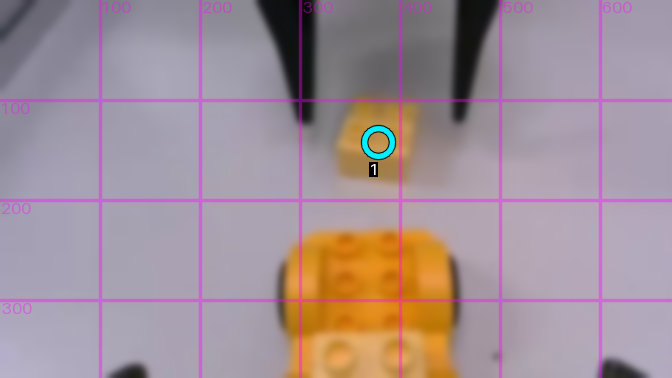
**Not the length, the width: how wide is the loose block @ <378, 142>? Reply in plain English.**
The loose block @ <378, 142>: about 3.2 centimeters.

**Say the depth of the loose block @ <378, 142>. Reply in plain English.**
Its depth is about 19.8 centimeters.

